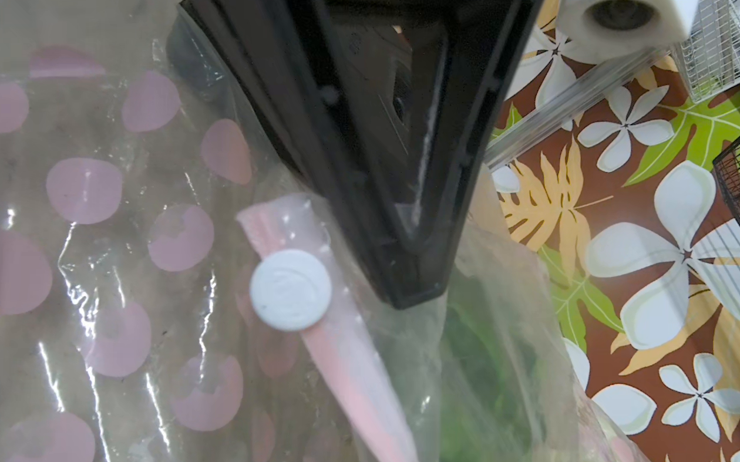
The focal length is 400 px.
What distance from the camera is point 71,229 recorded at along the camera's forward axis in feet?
0.63

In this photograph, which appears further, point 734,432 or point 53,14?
point 734,432

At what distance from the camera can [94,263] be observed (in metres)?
0.19

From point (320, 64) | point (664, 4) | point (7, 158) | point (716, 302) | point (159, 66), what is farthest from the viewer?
point (716, 302)

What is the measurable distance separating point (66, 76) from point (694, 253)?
25.94 inches

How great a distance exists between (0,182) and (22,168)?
11 mm

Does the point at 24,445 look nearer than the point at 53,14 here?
Yes

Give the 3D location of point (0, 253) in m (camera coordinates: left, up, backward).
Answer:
(0.139, -0.010, -0.171)

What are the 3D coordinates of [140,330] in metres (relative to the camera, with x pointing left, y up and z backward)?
(0.102, -0.043, -0.189)

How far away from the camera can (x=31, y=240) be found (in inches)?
7.10

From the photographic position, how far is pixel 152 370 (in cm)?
18.4

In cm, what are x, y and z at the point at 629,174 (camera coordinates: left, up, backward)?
(-41.5, 8.5, -59.3)

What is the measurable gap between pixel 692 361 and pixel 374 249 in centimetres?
57.8

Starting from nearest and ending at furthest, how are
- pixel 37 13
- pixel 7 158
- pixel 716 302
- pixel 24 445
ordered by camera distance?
pixel 24 445 → pixel 7 158 → pixel 37 13 → pixel 716 302

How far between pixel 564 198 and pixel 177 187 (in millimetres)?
614

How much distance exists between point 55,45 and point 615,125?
702 mm

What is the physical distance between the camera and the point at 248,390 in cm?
20.8

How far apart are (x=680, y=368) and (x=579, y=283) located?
6.95 inches

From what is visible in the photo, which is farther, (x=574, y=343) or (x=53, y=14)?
(x=574, y=343)

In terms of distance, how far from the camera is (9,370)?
6.05 inches

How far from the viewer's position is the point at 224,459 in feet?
0.60

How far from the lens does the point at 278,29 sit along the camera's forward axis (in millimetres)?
60

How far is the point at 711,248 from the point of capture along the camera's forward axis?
1.568 ft
